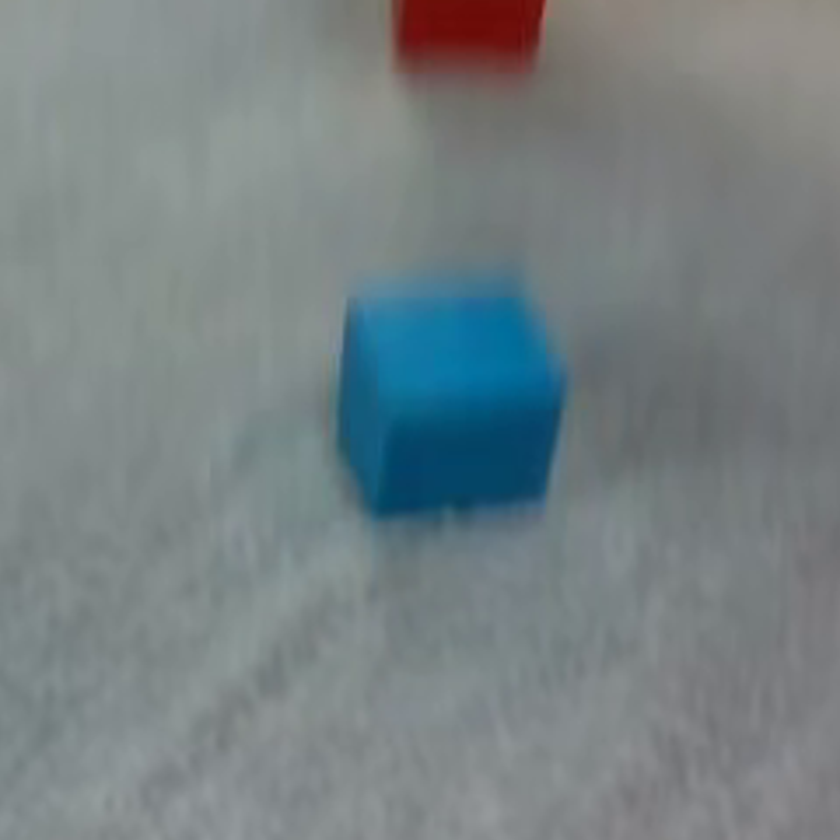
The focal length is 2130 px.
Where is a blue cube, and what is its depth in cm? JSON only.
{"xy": [456, 386], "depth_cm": 43.9}
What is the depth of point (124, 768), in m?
0.413
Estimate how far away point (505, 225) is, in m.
0.536
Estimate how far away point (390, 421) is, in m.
0.439
